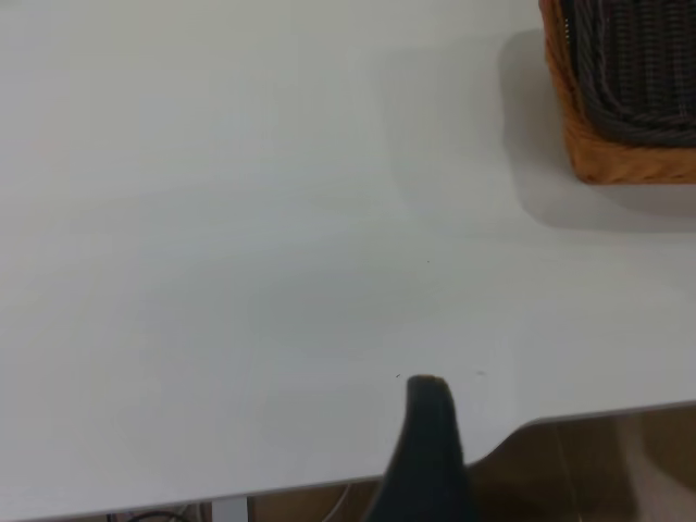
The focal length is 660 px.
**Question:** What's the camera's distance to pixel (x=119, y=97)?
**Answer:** 599 millimeters

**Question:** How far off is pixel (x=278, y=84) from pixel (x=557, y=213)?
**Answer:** 271 millimeters

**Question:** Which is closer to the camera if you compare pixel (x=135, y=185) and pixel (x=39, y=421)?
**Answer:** Pixel (x=39, y=421)

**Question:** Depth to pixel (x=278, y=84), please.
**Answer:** 605 millimeters

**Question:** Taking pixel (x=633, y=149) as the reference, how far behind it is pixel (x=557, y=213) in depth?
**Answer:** 74 millimeters

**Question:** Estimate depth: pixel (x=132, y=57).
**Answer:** 618 millimeters

